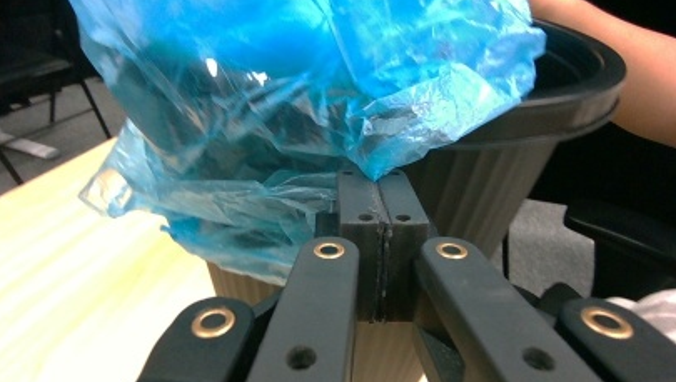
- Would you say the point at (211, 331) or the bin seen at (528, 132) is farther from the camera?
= bin seen at (528, 132)
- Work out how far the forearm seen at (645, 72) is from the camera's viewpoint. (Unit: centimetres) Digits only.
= 36.1
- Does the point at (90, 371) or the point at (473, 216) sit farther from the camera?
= point at (90, 371)
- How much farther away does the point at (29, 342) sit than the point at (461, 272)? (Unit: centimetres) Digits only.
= 24.2
